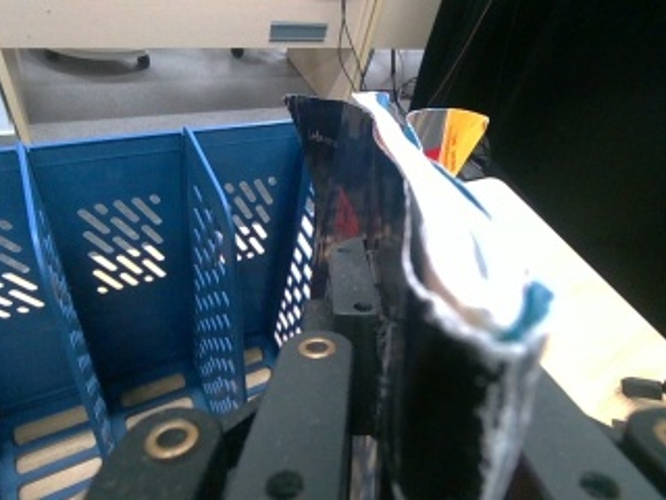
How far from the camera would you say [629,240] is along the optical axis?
1.30 meters

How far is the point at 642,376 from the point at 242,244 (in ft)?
1.76

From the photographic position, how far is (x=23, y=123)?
1361 millimetres

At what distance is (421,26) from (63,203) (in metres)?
1.83

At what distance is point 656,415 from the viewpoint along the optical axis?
6.1cm

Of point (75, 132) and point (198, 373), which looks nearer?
point (198, 373)

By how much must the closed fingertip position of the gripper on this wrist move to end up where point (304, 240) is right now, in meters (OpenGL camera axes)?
(-0.031, 0.015, -0.236)

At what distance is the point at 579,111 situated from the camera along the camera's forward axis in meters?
1.40

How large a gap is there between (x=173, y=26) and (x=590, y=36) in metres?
1.26

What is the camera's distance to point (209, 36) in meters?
1.46

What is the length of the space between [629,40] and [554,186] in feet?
1.54

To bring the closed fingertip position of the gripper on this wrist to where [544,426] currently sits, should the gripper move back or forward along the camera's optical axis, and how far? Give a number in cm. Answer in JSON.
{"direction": "back", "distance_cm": 5.5}

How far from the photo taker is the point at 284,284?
40.8 cm

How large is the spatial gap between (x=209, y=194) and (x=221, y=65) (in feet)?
6.68

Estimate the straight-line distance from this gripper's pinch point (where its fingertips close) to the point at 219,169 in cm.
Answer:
21.0

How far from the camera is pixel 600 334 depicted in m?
0.61

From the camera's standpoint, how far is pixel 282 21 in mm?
1530

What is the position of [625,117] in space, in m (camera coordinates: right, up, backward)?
(0.827, 0.374, -1.271)

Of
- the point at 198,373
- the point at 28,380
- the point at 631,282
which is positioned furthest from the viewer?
the point at 631,282

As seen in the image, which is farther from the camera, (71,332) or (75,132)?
(75,132)

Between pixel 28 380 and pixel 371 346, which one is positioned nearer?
pixel 371 346

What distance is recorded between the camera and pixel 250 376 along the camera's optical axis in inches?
17.76

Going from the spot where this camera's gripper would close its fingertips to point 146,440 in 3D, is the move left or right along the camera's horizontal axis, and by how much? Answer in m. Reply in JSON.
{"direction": "left", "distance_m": 0.033}

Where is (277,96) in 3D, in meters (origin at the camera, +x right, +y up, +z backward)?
(-0.244, 0.674, -1.987)

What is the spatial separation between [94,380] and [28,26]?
1.33m

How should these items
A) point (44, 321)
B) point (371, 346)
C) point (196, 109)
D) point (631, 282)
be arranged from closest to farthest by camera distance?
point (371, 346) → point (44, 321) → point (631, 282) → point (196, 109)

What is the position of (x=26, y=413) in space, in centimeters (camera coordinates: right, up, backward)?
(-26.1, -13.9, -37.9)
